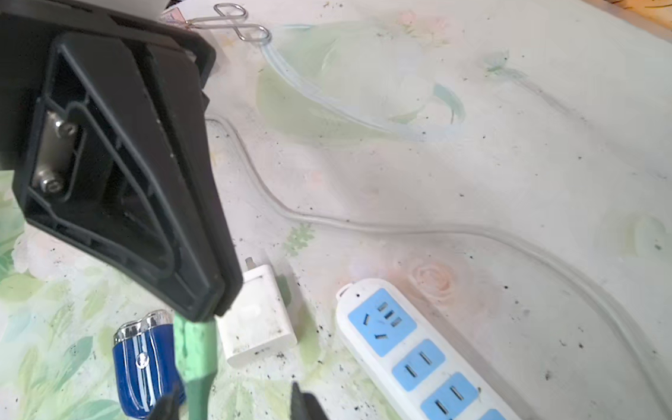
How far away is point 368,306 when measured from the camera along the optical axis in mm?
311

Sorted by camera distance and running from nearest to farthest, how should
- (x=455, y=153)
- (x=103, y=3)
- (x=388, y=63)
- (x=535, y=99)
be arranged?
(x=103, y=3)
(x=455, y=153)
(x=535, y=99)
(x=388, y=63)

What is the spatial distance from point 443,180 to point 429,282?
0.312 ft

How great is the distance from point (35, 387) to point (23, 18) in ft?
1.130

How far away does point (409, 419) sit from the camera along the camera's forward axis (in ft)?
0.920

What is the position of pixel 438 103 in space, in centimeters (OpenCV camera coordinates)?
(10.0, -10.4, 44.7)

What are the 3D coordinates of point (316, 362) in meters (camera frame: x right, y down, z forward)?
(-0.018, 0.108, 0.319)

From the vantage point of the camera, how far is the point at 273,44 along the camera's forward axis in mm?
519

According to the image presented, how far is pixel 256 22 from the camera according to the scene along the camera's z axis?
54.4 centimetres

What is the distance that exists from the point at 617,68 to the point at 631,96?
0.116 ft

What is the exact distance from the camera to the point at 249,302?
31.0cm

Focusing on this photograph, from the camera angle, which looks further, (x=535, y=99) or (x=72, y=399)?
(x=535, y=99)

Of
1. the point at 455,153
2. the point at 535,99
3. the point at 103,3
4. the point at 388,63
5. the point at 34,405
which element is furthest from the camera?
the point at 388,63

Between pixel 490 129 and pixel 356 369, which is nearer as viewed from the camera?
pixel 356 369

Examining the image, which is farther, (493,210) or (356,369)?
(493,210)

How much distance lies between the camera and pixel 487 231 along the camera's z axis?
372mm

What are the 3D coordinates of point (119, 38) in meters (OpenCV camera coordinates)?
(-0.066, -0.049, 0.109)

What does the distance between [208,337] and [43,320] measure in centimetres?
33.9

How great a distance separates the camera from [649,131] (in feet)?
1.362

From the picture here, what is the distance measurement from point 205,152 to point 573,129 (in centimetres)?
39.4

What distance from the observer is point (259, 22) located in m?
0.546

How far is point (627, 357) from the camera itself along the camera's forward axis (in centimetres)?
32.4

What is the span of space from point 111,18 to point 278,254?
0.878 feet
